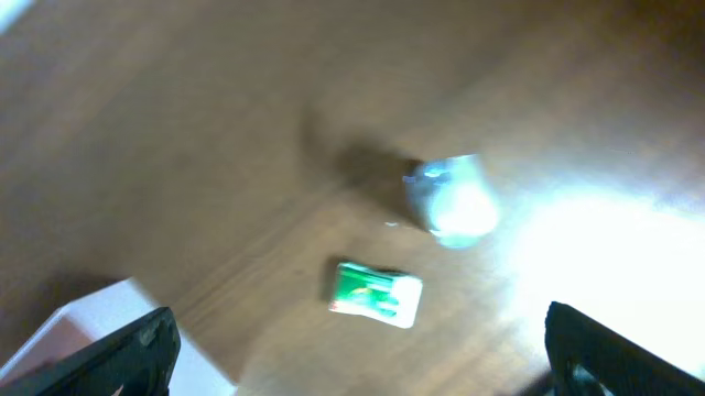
Checking point <567, 96> against point <169, 326>, the one with less depth is point <169, 326>.
From point <539, 317> to point <114, 130> it is 55.2 centimeters.
Point <262, 288> appears at a camera distance of 42.8 centimeters.
The z-distance from the camera to point <539, 317> is 41.5 centimeters.
Relative to the camera, point <114, 130> sits at a depth of 42.7 centimeters.
